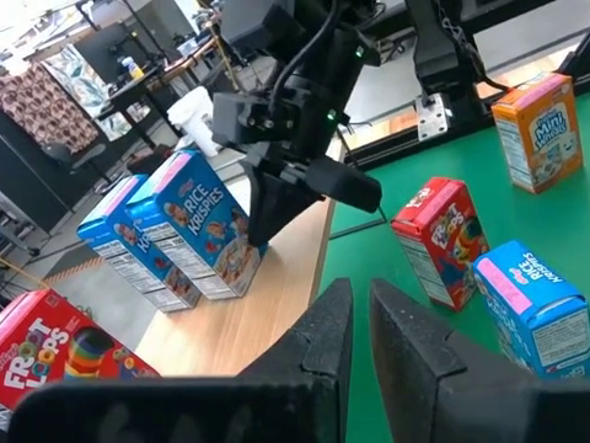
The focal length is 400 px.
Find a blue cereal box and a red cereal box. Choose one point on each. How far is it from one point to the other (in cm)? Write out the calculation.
Blue cereal box: pixel (108, 231), depth ≈ 33.9 cm
Red cereal box: pixel (436, 227), depth ≈ 37.1 cm
Gap across the image ≈ 29.0 cm
Depth gap = 37.1 - 33.9 = 3.2 cm
Straight-line distance = sqrt(gap across the image^2 + depth gap^2) = sqrt(29.0^2 + 3.2^2) = 29.2 cm
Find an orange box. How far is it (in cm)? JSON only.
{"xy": [535, 115], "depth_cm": 43.7}
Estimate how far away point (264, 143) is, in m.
0.352
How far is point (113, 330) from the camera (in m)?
2.484
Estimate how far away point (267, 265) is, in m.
0.391
